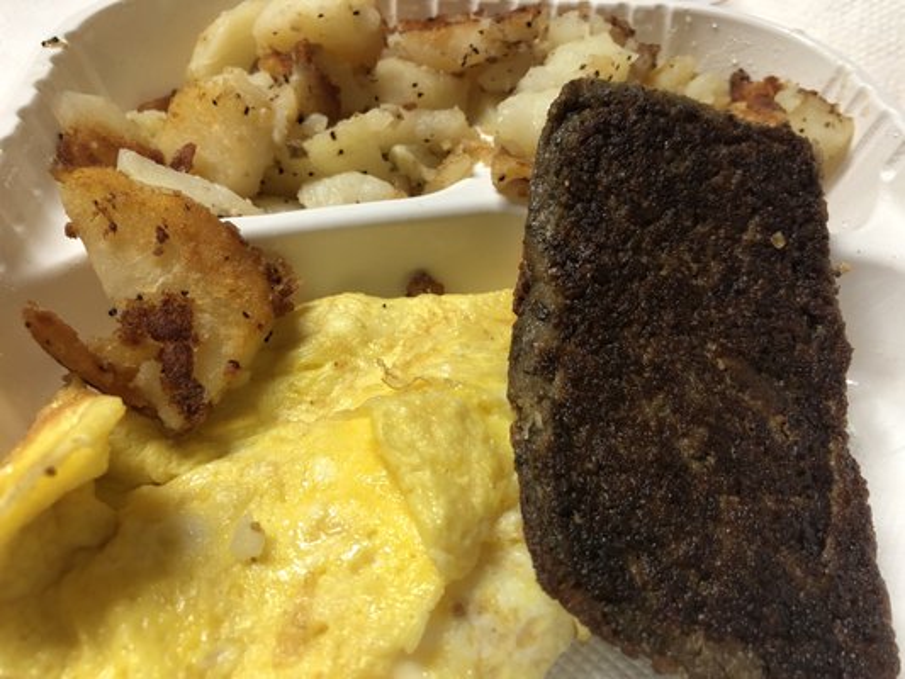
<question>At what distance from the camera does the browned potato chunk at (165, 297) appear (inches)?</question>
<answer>That's 8.5 inches.</answer>
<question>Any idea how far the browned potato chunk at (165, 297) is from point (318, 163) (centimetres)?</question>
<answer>~5.5 centimetres</answer>
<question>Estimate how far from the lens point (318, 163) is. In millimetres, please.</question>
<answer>Somewhere near 259 millimetres.</answer>
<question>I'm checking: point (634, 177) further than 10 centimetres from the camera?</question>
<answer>yes</answer>
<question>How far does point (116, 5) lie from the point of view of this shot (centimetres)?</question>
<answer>I'd say 27.4 centimetres.</answer>
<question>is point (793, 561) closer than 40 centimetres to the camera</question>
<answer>yes</answer>
